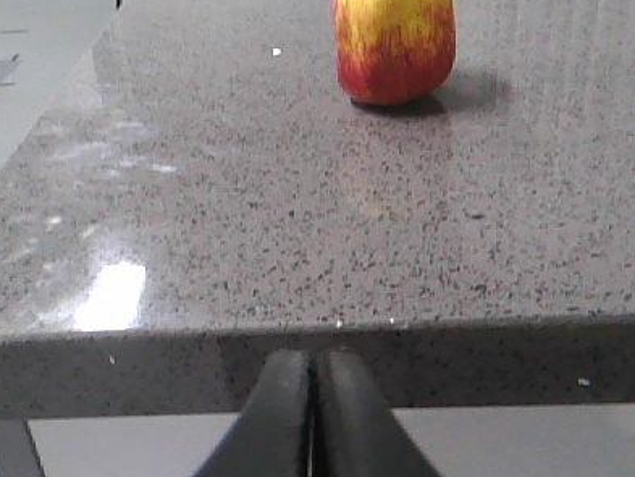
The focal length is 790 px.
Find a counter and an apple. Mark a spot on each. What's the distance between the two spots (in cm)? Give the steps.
Counter: pixel (285, 236), depth ≈ 31.8 cm
Apple: pixel (395, 33), depth ≈ 39.0 cm
Gap in the image plane ≈ 11.0 cm
Depth gap = 39.0 - 31.8 = 7.2 cm
Straight-line distance = √(gap in the image plane² + depth gap²) = √(11.0² + 7.2²) = 13.1 cm
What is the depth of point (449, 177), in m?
0.352
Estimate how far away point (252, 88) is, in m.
0.459
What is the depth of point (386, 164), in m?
0.366
